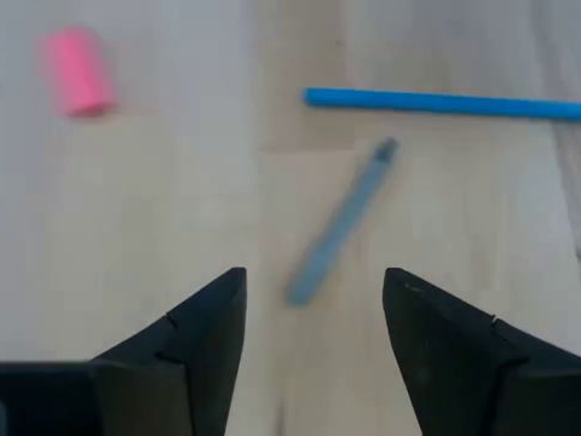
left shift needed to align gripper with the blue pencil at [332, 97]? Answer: No.
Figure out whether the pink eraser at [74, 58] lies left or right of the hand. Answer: Left.
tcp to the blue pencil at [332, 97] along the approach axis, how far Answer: Approx. 10.2 centimeters.
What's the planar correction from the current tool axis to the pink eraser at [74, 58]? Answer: Left: 11.6 centimeters, up: 6.6 centimeters.
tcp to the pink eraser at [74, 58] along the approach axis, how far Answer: Approx. 11.8 centimeters.
